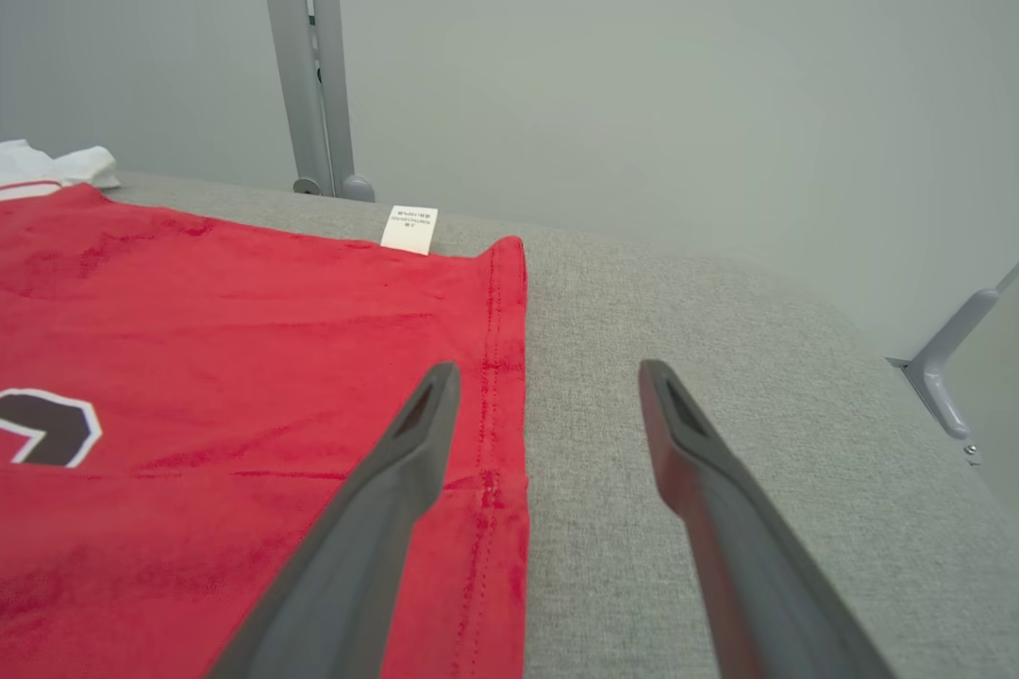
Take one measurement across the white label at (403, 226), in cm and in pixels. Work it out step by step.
Physical span ≈ 2.7 cm
Endpoints: (386, 223), (433, 232)
Span in pixels = √((433 - 386)² + (232 - 223)²) = 48 px
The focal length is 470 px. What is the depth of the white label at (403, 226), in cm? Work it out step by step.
Depth = focal length × physical span / span in pixels = 470 × 2.7 / 48 = 26.4 cm
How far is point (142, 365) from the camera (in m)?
0.173
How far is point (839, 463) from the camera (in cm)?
21.1
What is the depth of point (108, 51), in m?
0.498
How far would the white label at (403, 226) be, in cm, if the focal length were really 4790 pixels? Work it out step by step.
Depth = focal length × physical span / span in pixels = 4790 × 2.7 / 48 = 269.4 cm
